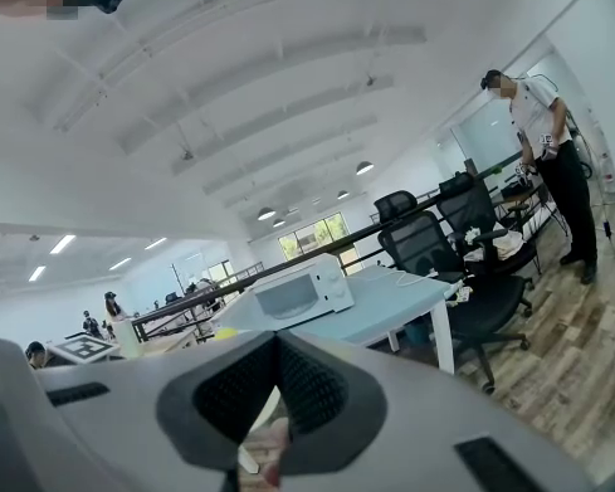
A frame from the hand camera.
Which is farther from the spot the photo was taken from, point [381, 131] or the microwave at [302, 286]?
point [381, 131]
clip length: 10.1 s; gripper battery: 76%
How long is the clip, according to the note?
10.1 s
Where along the depth axis is point [282, 288], counting from the camera? [feet] No need to be exact.
3
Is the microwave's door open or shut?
Shut
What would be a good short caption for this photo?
Gripper's view of a bright workspace
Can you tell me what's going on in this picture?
A tilted wide-angle view from a gripper shows a bright, white-ceilinged workspace with a microwave on a table, black mesh office chairs, and a person in a cap standing on the right.
